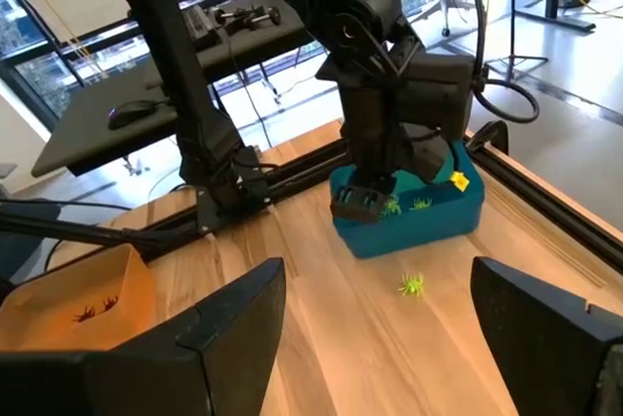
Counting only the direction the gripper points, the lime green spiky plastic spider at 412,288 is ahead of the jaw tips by 0.279 metres.
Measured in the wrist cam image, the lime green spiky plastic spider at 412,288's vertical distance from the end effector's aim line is 0.184 metres down.
